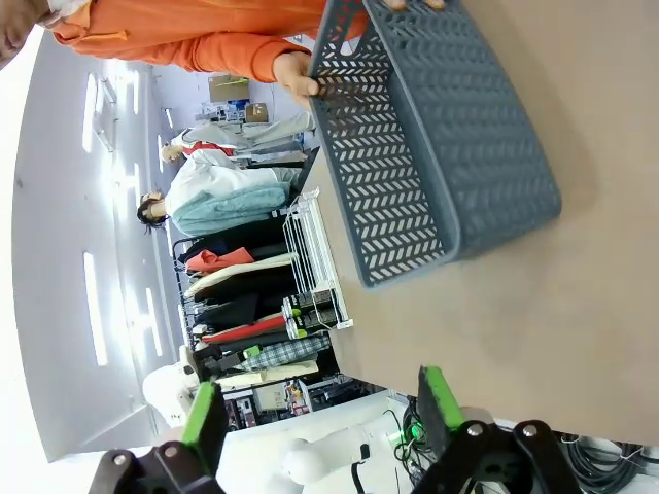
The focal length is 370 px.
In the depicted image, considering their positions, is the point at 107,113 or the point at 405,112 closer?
the point at 405,112

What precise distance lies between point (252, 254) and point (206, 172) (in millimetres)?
568

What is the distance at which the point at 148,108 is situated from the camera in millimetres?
4920

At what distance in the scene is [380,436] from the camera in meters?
0.995

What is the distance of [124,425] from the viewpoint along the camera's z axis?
3043 millimetres

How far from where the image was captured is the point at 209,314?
6.651 ft

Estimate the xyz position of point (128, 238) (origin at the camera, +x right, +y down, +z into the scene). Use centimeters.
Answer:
(-244.7, -19.5, 406.4)

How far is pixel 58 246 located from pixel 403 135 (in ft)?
10.676

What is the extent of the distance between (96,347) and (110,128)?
2.589m

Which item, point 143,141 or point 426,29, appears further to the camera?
point 143,141

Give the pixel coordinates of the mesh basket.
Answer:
[431, 154]

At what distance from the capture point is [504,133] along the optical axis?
28.4cm

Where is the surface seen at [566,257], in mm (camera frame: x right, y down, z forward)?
(217, 3, 295)

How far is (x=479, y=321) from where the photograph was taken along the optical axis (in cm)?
45.5

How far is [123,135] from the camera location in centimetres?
411.8

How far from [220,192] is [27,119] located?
211.4cm

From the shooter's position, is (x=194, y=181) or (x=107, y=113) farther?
(x=107, y=113)

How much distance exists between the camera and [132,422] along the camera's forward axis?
3210 millimetres
